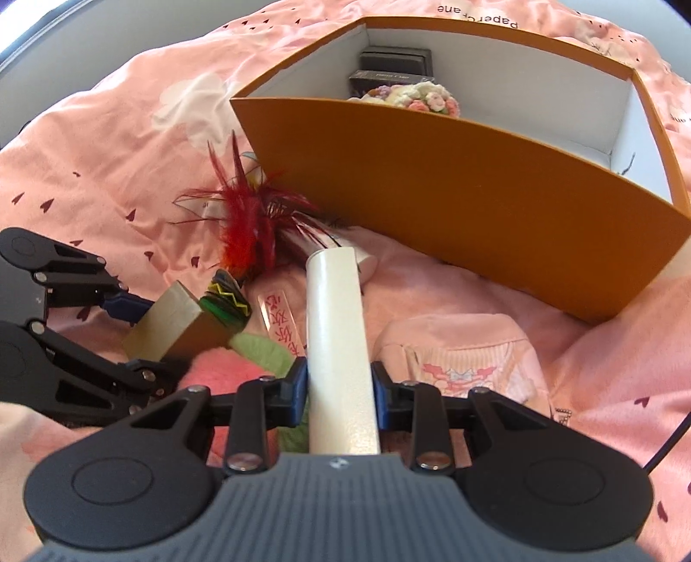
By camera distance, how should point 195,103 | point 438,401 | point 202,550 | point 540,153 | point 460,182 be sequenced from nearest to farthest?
1. point 202,550
2. point 438,401
3. point 540,153
4. point 460,182
5. point 195,103

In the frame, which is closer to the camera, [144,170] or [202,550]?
[202,550]

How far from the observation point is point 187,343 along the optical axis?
0.173m

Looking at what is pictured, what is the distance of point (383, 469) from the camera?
0.053 metres

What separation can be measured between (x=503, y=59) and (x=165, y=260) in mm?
390

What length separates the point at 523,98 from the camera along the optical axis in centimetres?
25.9

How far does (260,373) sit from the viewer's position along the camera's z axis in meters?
0.178

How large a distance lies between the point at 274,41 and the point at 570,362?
58.5 cm

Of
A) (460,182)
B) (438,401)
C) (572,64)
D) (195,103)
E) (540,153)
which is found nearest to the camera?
(438,401)

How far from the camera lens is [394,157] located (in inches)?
6.84

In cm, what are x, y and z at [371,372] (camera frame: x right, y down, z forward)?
(1.2, 3.2, 12.5)

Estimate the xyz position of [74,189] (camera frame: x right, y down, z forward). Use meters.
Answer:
(-0.241, -0.091, 0.206)

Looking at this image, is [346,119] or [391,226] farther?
[391,226]

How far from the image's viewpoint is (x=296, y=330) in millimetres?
220

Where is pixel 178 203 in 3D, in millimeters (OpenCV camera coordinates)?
(-150, -81, 264)

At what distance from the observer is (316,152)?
206 millimetres

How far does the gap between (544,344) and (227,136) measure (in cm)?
32.6

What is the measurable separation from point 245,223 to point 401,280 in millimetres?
117

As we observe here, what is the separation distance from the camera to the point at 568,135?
0.258 metres

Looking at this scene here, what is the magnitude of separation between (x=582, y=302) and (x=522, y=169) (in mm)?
106

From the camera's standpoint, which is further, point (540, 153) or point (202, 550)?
point (540, 153)

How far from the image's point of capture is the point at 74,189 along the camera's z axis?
207mm

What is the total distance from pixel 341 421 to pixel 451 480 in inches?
2.63
